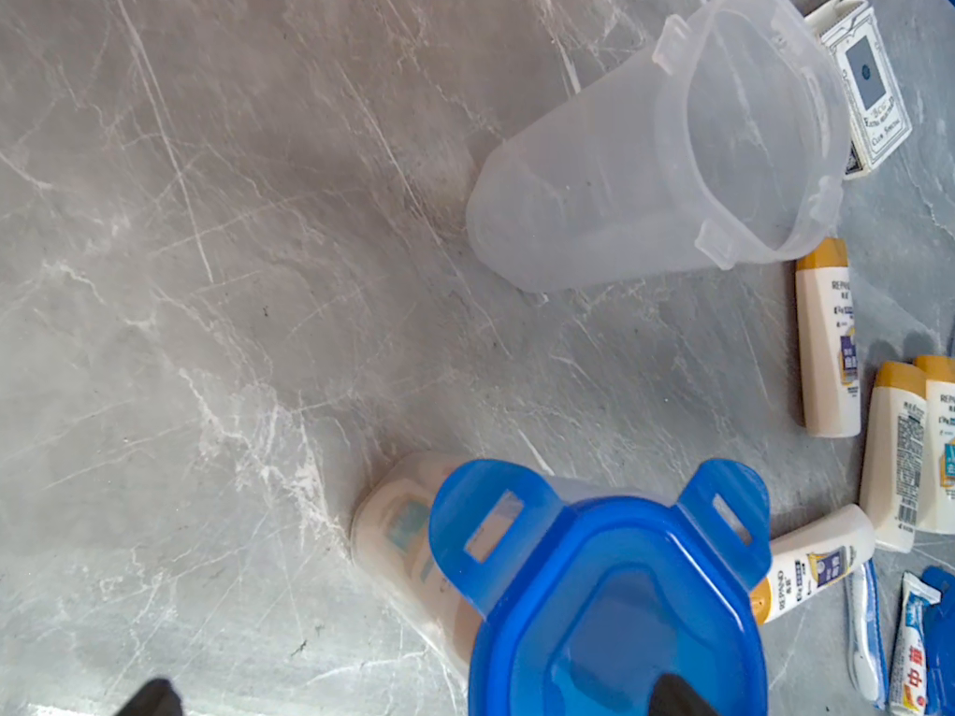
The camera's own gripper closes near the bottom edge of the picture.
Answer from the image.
Which way is the blue lid at (609, 585) from the fingertips, left or right, and how far? A rough figure will do. Don't use digits. -> Right by five centimetres
